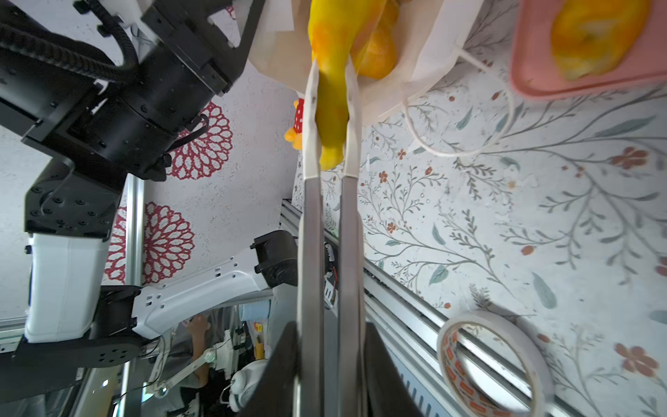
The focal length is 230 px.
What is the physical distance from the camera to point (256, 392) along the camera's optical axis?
6.2cm

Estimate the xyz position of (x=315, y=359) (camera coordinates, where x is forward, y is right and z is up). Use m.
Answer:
(0.075, -0.005, -0.047)

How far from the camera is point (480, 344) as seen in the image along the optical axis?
0.802 ft

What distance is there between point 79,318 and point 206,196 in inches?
14.59

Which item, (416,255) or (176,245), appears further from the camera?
(176,245)

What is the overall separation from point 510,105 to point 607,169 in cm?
9.1

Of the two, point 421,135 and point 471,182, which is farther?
point 421,135

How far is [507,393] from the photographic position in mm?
222

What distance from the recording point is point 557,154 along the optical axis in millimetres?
201

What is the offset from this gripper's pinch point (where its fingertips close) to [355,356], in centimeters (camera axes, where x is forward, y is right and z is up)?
(-1.8, 0.9, 0.3)

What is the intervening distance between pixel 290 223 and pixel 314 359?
622mm

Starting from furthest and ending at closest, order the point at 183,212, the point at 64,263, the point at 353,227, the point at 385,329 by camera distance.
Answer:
the point at 183,212 > the point at 385,329 > the point at 64,263 > the point at 353,227

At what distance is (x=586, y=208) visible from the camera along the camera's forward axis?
18.5 cm

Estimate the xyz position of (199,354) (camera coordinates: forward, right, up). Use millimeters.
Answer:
(1170, -664, -714)

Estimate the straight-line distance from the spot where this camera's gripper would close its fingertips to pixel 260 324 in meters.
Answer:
0.873

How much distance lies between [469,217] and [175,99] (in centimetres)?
31.1

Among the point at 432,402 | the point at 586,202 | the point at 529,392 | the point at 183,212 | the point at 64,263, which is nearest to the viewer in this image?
the point at 586,202

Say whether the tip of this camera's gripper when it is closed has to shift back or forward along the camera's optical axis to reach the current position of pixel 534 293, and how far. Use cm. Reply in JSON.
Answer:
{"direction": "forward", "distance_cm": 11.5}

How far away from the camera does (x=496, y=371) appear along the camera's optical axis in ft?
0.766

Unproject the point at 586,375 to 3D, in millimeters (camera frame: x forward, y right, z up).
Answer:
(180, 198, -126)

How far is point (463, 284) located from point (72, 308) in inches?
18.47

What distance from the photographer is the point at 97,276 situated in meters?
0.275

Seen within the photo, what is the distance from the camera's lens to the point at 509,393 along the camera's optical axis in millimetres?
220

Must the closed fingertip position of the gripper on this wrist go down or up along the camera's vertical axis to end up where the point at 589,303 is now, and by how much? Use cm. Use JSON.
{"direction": "down", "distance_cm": 2.3}

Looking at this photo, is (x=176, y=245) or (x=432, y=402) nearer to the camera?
(x=432, y=402)

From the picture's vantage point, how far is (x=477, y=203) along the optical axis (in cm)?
25.5

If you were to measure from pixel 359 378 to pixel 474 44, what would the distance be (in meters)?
0.332
